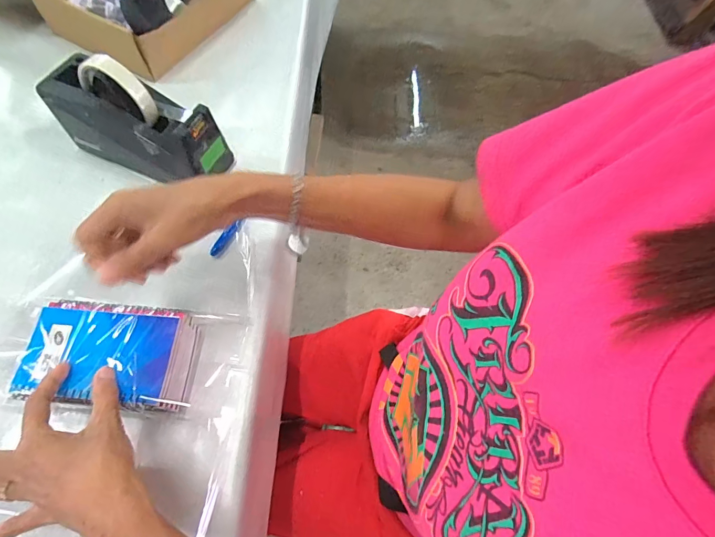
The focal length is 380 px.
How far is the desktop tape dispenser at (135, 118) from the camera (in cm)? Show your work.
Endpoints: (45, 77), (229, 170)
Real size: about 25.3 cm
Size in pixels = sqrt((229 - 45)^2 + (170 - 77)^2) = 206 px
Depth = focal length * real size / size in pixels = 380 * 25.3 / 206 = 46.7 cm
